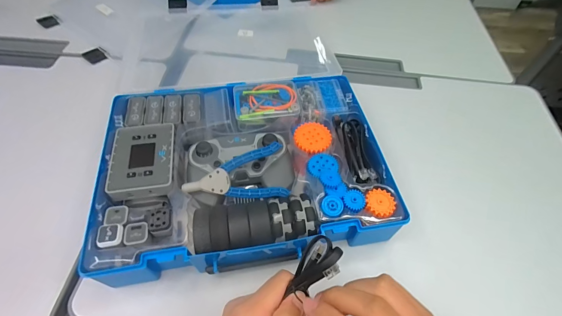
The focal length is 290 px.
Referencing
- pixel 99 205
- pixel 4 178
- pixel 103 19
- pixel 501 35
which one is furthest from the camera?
pixel 501 35

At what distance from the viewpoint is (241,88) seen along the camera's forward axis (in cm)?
44.9

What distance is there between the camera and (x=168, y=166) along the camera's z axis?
36.4 cm

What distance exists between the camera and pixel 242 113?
1.384 ft

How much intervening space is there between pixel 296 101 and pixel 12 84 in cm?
52.3

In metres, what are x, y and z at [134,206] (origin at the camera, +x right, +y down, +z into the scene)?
(-0.178, 0.059, 0.358)

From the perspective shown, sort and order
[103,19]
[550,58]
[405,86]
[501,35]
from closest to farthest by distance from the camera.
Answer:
[405,86] < [103,19] < [550,58] < [501,35]

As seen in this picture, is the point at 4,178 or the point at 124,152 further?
the point at 4,178

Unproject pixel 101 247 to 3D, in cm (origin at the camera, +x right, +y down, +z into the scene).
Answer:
(-18.9, 9.5, 30.8)

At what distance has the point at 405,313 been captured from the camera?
195 millimetres

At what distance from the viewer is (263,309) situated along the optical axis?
8.43 inches

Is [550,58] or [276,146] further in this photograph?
[550,58]

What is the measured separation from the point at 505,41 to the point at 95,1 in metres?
2.268

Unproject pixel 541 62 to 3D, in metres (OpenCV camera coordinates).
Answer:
(0.902, -0.331, 1.016)

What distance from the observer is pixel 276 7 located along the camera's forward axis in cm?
64.0

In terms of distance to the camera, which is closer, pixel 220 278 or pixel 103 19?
pixel 220 278

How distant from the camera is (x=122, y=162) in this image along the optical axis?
36.8 centimetres

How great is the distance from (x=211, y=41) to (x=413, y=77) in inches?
17.01

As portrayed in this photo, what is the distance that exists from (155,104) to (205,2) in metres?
0.346

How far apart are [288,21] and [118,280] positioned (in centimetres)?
59.7

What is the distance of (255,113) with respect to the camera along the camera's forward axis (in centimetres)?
42.5

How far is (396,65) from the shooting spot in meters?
0.615

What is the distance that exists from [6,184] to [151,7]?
0.459m
